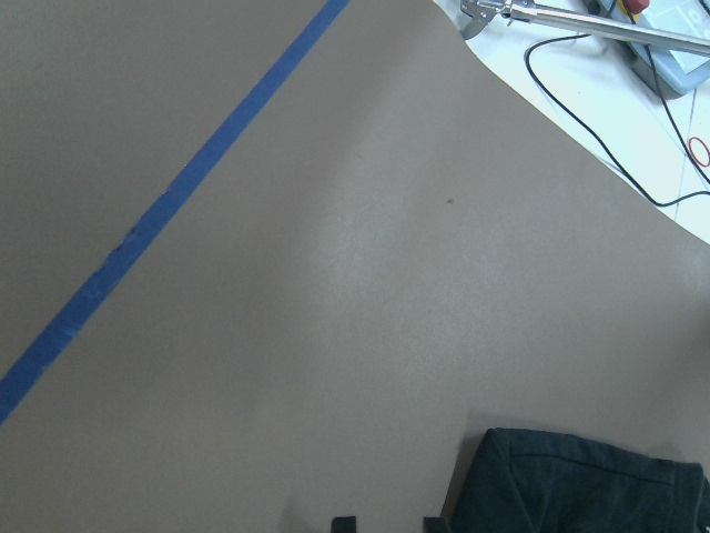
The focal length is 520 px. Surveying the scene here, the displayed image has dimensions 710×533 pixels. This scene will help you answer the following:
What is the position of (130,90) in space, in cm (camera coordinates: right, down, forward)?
(-10.6, -8.4, 24.2)

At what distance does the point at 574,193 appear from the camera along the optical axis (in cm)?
35.1

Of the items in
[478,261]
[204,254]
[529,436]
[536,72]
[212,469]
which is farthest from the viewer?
[536,72]

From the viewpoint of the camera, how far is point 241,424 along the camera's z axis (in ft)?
0.705

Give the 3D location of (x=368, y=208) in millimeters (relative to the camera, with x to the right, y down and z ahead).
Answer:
(7, -33, 277)

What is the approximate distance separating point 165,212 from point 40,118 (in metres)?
0.065

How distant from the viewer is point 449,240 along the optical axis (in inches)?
11.54

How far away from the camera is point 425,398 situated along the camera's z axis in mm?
255

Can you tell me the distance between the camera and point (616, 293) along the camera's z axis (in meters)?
0.337

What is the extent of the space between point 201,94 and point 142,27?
1.74 inches

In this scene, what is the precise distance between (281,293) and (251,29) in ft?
0.493

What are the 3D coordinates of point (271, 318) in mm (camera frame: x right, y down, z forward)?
(-38, 22, 235)

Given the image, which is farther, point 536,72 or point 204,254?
point 536,72

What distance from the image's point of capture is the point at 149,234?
22.4cm

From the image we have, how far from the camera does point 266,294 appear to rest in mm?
237

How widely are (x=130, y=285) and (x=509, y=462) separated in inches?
7.80

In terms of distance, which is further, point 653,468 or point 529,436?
point 653,468

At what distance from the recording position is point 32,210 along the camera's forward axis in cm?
20.8

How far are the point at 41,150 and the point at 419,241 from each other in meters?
0.184

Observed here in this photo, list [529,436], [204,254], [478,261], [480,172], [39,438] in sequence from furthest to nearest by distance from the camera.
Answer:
1. [480,172]
2. [478,261]
3. [529,436]
4. [204,254]
5. [39,438]

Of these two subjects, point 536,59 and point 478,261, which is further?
point 536,59

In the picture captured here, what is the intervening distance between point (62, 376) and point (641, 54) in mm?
677

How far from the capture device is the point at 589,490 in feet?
0.905
